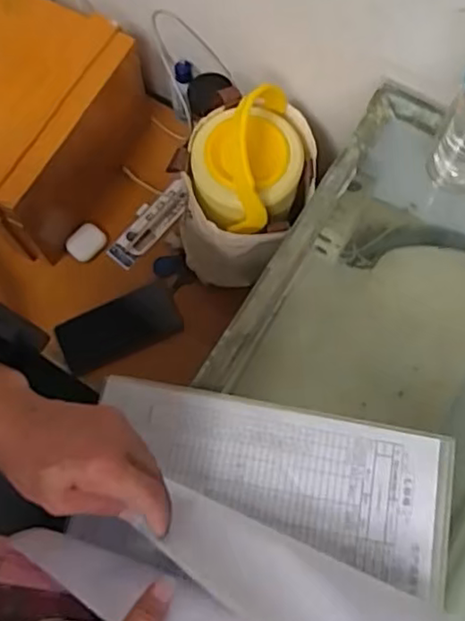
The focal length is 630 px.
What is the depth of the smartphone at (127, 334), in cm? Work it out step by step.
Edges: (62, 354), (176, 303)
Physical size across the line of sight ≈ 17.5 cm
Size in pixels = √((176 − 62)² + (354 − 303)²) = 125 px
Depth = focal length × physical size ÷ size in pixels = 630 × 17.5 ÷ 125 = 88.2 cm
